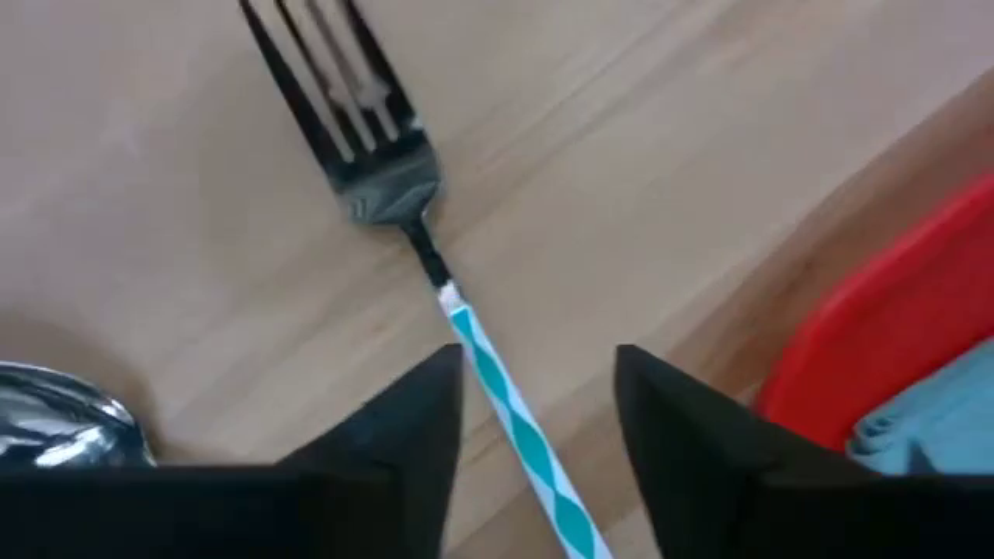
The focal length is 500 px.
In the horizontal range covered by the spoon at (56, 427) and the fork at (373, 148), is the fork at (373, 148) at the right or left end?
right
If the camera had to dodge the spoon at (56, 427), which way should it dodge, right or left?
right
